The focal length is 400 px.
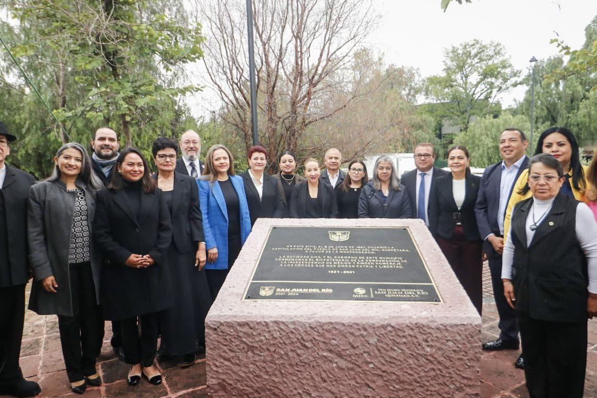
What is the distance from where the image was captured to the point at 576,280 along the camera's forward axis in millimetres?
2414

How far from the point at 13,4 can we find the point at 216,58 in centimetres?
355

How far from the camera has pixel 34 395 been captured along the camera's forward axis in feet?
10.9

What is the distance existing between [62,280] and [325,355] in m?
2.31

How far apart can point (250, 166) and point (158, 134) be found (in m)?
3.70

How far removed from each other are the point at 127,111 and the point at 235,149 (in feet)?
15.0

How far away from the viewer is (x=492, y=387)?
10.2ft

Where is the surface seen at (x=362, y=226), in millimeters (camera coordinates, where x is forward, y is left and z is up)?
(3188, -513, -219)

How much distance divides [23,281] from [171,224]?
1.16 m

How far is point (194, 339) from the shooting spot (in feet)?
12.2

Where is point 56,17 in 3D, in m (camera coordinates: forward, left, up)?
(6.13, 3.67, 2.76)

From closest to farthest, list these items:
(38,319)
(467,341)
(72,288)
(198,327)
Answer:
(467,341) < (72,288) < (198,327) < (38,319)

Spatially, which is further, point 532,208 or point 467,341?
point 532,208

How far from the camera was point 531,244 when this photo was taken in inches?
99.8

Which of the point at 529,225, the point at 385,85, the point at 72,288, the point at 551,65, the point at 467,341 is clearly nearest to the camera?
the point at 467,341

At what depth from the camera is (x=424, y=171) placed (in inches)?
171

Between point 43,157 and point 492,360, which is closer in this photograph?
point 492,360

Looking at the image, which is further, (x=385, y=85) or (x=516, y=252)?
(x=385, y=85)

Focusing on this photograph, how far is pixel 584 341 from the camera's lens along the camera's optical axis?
8.22ft

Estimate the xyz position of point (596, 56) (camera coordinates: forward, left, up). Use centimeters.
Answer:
(320, -249, 119)

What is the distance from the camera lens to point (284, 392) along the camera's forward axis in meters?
2.20

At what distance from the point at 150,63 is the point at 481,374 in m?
8.03

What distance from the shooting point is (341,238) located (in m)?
2.99
